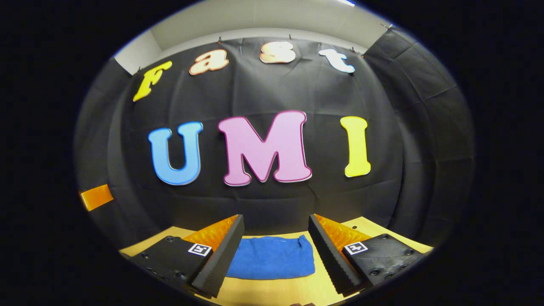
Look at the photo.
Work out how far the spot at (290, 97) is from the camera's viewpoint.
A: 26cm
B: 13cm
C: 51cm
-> C
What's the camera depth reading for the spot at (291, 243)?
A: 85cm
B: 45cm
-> B
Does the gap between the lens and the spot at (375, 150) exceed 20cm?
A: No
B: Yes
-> B
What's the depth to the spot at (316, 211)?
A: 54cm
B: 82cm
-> A
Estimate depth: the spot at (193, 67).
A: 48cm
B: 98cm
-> A
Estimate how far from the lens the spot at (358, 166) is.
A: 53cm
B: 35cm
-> A
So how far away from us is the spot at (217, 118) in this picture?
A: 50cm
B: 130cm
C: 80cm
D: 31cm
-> A
